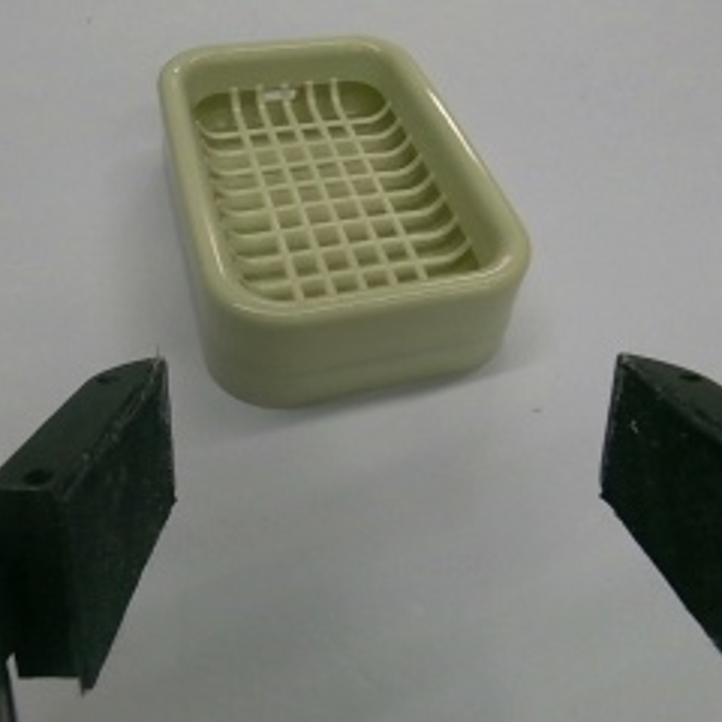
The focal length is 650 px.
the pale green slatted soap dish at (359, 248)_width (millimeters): 84
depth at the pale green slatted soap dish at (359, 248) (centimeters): 18.1
